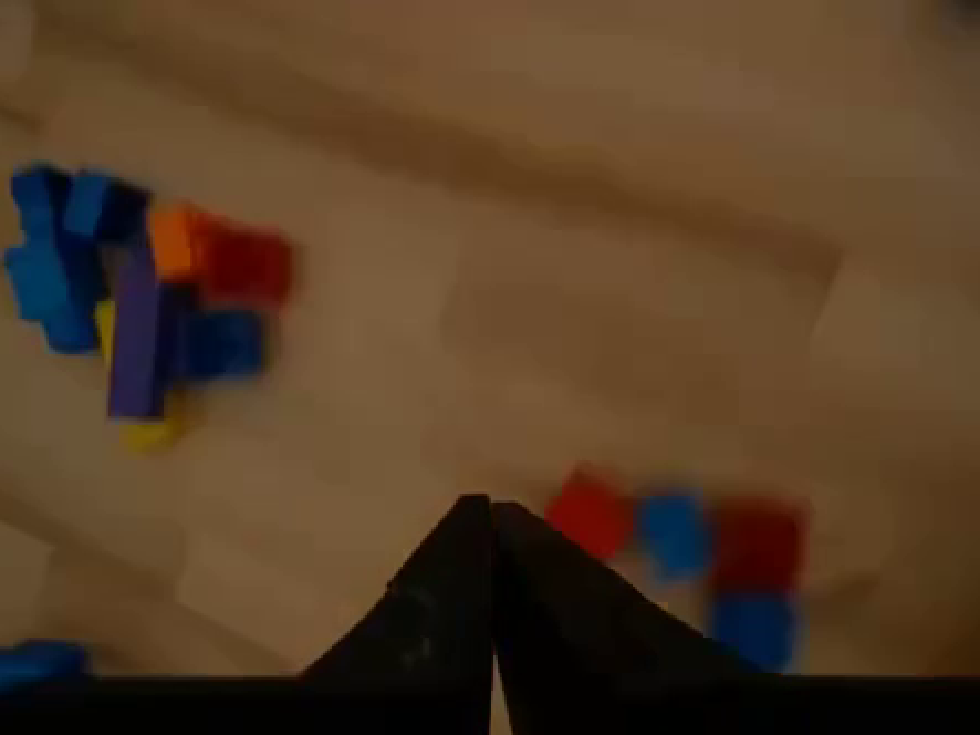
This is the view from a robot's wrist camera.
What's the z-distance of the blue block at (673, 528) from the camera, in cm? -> 28.6 centimeters
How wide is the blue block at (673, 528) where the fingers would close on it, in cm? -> 2.5 centimeters
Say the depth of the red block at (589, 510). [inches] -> 11.7 inches
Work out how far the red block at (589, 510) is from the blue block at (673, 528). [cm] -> 3.4 centimeters
